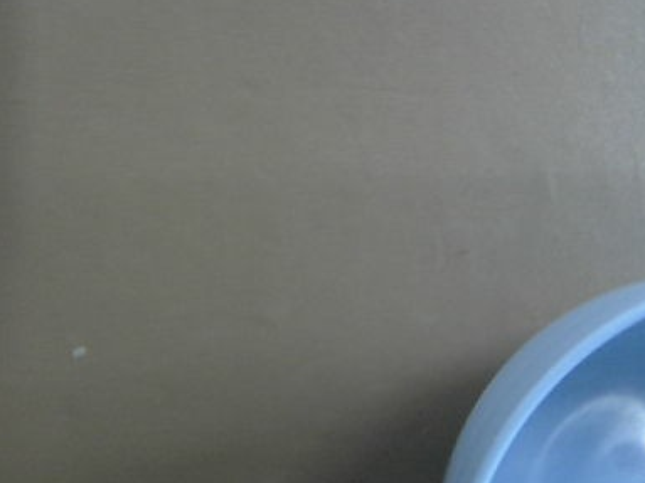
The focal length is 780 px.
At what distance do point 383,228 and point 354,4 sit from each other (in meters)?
0.060

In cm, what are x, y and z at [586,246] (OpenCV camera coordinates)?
(7.4, 0.1, 22.0)

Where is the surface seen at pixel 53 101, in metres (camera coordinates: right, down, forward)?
(-0.067, -0.035, 0.193)

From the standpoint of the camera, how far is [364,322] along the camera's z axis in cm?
21.3

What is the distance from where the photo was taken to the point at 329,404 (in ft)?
0.702

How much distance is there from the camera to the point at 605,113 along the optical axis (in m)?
0.216

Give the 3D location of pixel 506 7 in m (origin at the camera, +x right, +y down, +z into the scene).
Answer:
(0.049, -0.063, 0.208)

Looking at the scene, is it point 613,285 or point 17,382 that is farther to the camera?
point 613,285

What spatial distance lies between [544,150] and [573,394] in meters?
0.065

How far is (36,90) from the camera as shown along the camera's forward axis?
0.630 ft

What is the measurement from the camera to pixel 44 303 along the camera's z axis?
19.9 centimetres

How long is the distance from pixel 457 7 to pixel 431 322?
0.279ft

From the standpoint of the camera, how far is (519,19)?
209 mm

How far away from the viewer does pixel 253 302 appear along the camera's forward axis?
20.7cm

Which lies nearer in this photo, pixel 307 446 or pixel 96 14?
pixel 96 14

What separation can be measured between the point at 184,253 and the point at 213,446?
52 millimetres

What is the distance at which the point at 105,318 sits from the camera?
202 mm

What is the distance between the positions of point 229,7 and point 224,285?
0.072 metres

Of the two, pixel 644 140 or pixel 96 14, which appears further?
pixel 644 140

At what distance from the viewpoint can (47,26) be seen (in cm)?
19.1

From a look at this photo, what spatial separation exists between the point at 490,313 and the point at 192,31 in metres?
0.110
